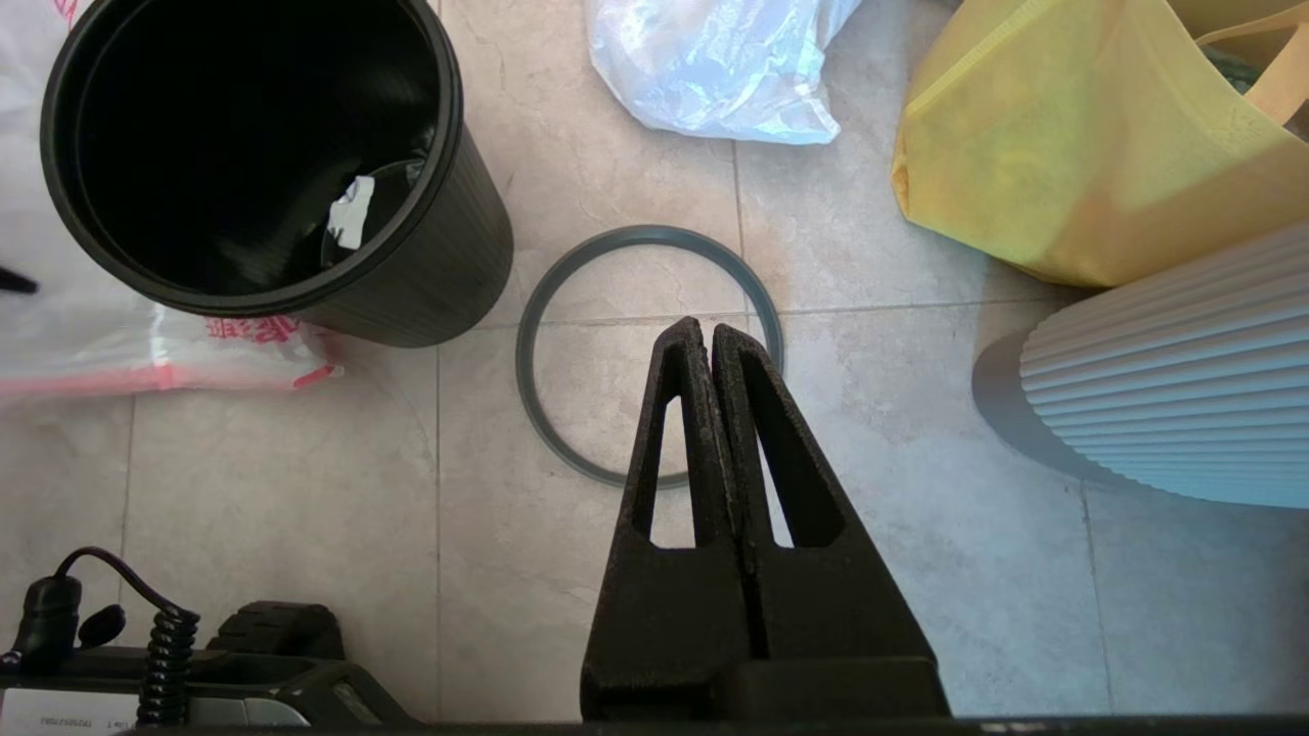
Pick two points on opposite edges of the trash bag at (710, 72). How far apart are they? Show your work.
True size ~ 20.7 cm
Opposite edges: (599, 72), (820, 72)
Size in pixels = 820 - 599 = 221 px
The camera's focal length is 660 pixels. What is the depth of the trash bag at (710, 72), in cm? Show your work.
Depth = focal length * true size / size in pixels = 660 * 20.7 / 221 = 61.8 cm
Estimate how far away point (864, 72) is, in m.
0.662
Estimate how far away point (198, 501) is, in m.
0.626
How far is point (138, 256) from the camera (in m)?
0.416
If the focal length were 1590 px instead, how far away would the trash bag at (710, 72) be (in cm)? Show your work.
Depth = focal length * true size / size in pixels = 1590 * 20.7 / 221 = 148.9 cm
